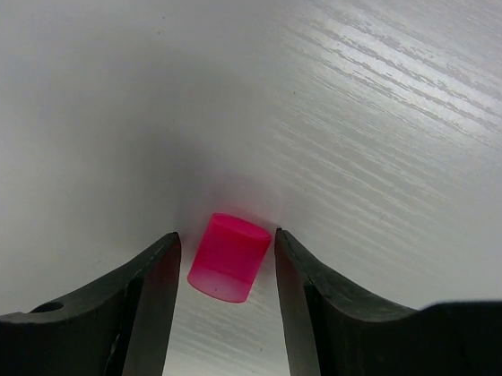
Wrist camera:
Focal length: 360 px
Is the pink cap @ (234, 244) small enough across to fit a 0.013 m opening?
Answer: No.
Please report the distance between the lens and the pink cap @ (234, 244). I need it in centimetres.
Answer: 14.0
